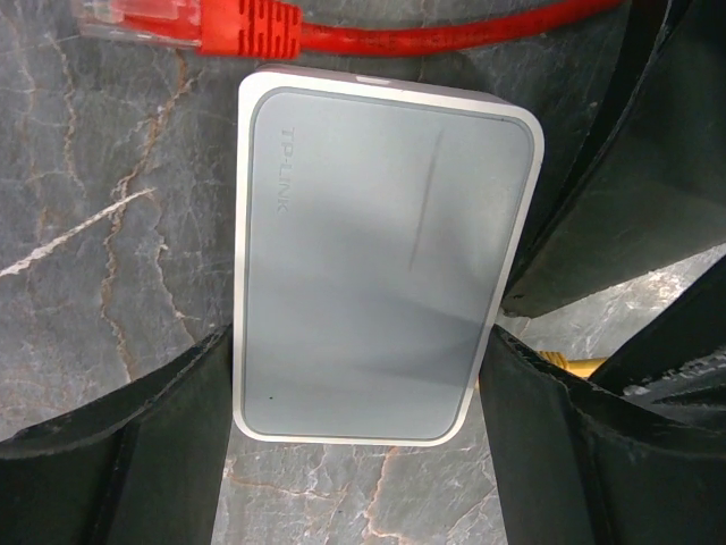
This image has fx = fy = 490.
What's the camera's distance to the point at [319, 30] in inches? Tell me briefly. The z-distance from the camera to the point at [319, 30] is 4.6 in.
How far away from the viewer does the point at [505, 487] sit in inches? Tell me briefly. The point at [505, 487] lies at roughly 4.7 in from the camera.
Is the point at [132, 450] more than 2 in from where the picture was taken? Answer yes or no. yes
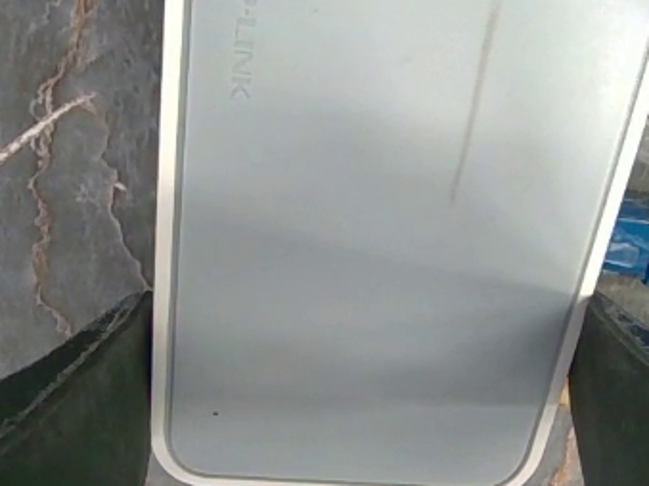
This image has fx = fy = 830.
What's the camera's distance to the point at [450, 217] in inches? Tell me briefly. The z-distance from the camera to the point at [450, 217] is 4.9 in.
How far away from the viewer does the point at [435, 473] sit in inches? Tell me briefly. The point at [435, 473] lies at roughly 5.9 in from the camera.
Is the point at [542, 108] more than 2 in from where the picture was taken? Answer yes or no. yes
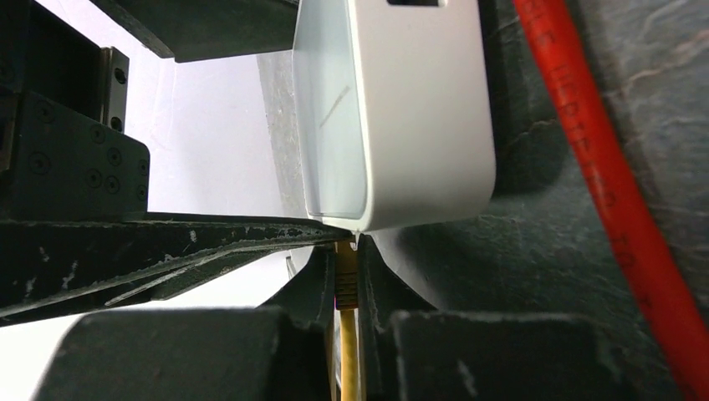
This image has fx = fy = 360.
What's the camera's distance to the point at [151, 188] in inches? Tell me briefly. The z-distance from the camera to the point at [151, 188] is 20.1 in.
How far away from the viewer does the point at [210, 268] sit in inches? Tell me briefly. The point at [210, 268] lies at roughly 5.1 in from the camera.
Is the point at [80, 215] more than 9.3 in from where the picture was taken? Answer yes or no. no
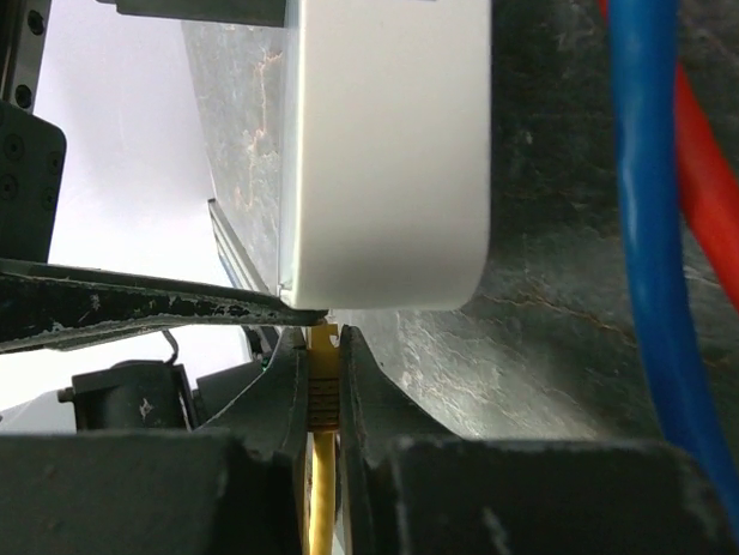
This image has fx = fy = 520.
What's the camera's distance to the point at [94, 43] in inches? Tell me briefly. The z-distance from the camera to the point at [94, 43] is 19.2 in.
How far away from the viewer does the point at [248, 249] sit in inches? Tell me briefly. The point at [248, 249] lies at roughly 16.7 in from the camera.
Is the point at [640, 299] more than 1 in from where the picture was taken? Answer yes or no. yes
